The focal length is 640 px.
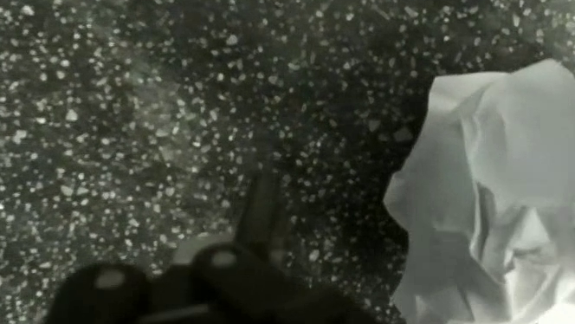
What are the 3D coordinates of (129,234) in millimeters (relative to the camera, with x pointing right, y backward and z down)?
(-52, -216, 23)

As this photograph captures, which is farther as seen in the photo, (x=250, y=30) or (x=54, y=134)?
(x=54, y=134)

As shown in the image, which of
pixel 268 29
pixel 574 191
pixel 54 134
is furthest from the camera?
pixel 54 134

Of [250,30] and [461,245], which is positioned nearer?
[461,245]

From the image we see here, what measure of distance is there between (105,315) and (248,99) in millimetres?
101

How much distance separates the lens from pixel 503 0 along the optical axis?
17.2 cm

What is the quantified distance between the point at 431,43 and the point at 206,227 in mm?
94

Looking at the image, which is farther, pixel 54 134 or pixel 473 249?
pixel 54 134

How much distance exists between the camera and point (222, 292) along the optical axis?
0.108 m

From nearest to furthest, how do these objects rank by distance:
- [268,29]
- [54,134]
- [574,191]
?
[574,191]
[268,29]
[54,134]

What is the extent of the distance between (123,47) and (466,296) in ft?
0.387

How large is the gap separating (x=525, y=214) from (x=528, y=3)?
6.7 centimetres

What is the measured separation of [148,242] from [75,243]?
24mm

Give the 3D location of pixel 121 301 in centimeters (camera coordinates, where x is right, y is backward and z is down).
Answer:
(-2.6, -10.5, 2.2)

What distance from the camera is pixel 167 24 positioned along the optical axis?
0.184m

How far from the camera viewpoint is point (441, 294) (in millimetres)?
157

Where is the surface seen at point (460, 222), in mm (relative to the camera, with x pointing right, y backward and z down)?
(41, -149, 14)

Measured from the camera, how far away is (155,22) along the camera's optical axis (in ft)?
0.605

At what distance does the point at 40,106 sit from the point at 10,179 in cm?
2.9

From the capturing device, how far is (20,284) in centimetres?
22.9

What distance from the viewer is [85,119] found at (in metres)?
0.200

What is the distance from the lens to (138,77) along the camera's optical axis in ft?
0.630

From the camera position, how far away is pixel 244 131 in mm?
196
